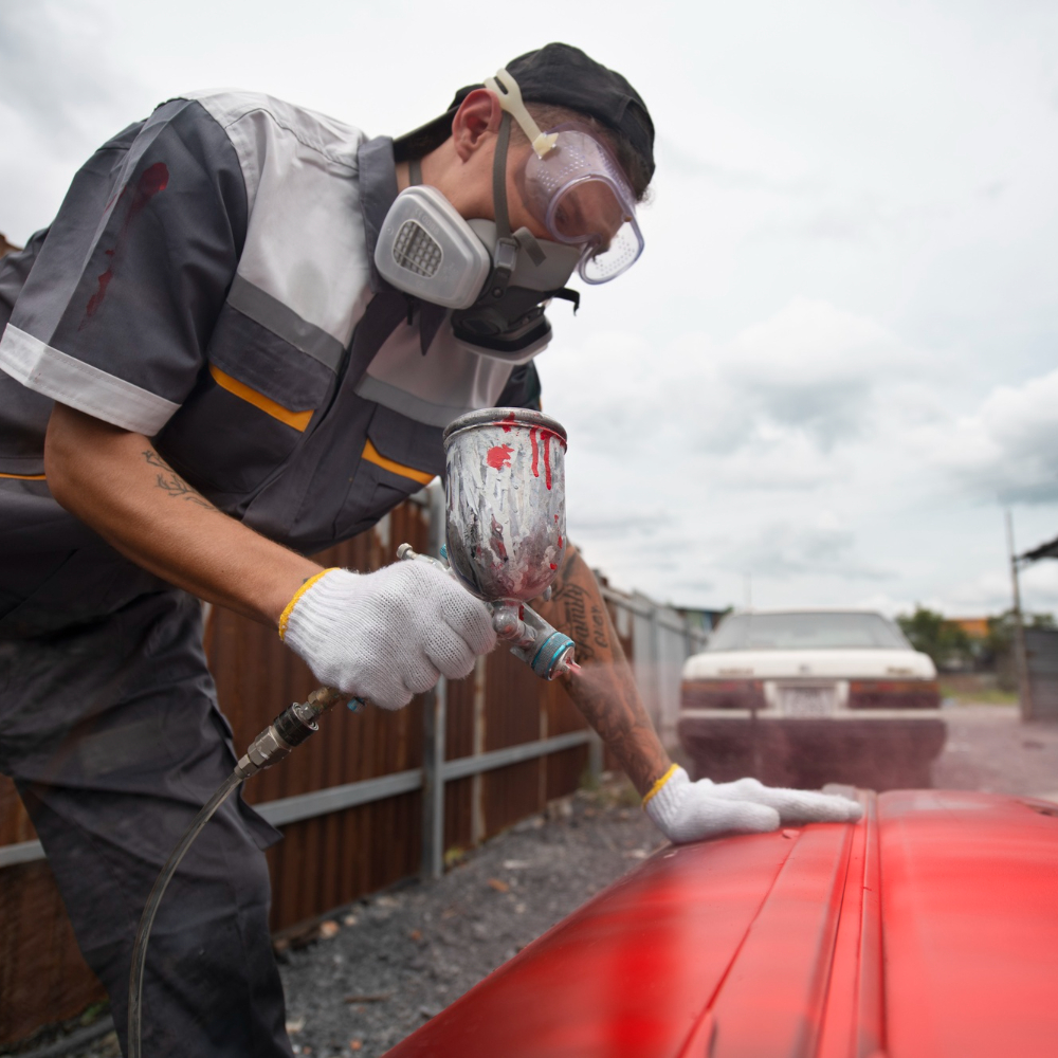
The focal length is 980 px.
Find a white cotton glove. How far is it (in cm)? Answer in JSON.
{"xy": [387, 630], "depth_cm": 67.1}
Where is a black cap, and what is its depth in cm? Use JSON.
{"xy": [557, 91], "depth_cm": 93.0}
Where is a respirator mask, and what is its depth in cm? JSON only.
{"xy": [518, 257], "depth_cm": 94.5}
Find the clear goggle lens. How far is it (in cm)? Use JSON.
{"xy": [584, 202], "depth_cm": 93.0}
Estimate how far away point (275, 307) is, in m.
0.813
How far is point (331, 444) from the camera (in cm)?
96.2
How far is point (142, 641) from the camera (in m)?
0.956
